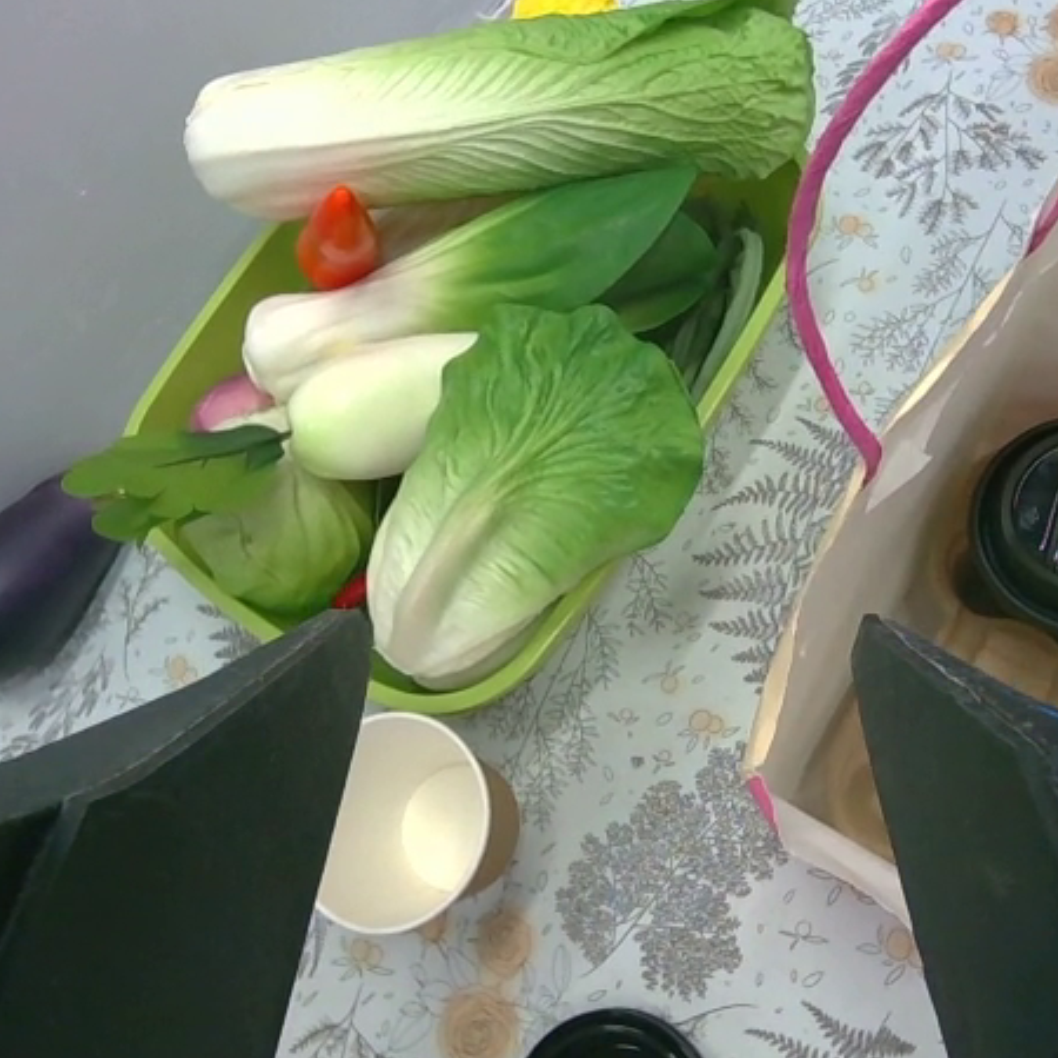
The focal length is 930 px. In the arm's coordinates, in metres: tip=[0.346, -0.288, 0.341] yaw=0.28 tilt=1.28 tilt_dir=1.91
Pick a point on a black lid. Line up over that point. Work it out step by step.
Black lid: pixel (614, 1045)
Going straight down, the gripper lands at: (741, 817)
Offset right in the image ~ -0.056 m
Offset up in the image ~ -0.095 m
Image right, in the arm's axes = (cos(yaw), sin(yaw)) = (cos(0.28), sin(0.28)) = (0.961, 0.276)
Image up, in the arm's axes = (-sin(yaw), cos(yaw)) = (-0.276, 0.961)
Move = offset right * image right + offset up * image up = -0.056 * (0.961, 0.276) + (-0.095) * (-0.276, 0.961) = (-0.028, -0.107) m
Target = tip + move = (0.346, -0.288) + (-0.028, -0.107) = (0.318, -0.395) m
Distance to move = sqrt((-0.028)**2 + (-0.107)**2) = 0.111 m
Lined up before moving (within 0.02 m)? 0.111 >= 0.02, so no
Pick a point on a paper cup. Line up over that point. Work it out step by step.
Paper cup: pixel (426, 828)
Going straight down, the gripper lands at: (741, 817)
Offset right in the image ~ -0.158 m
Offset up in the image ~ -0.004 m
Image right, in the arm's axes = (cos(yaw), sin(yaw)) = (cos(0.28), sin(0.28)) = (0.961, 0.276)
Image up, in the arm's axes = (-sin(yaw), cos(yaw)) = (-0.276, 0.961)
Move = offset right * image right + offset up * image up = -0.158 * (0.961, 0.276) + (-0.004) * (-0.276, 0.961) = (-0.151, -0.047) m
Target = tip + move = (0.346, -0.288) + (-0.151, -0.047) = (0.195, -0.335) m
Distance to move = sqrt((-0.151)**2 + (-0.047)**2) = 0.158 m
Lined up before moving (within 0.02 m)? 0.158 >= 0.02, so no
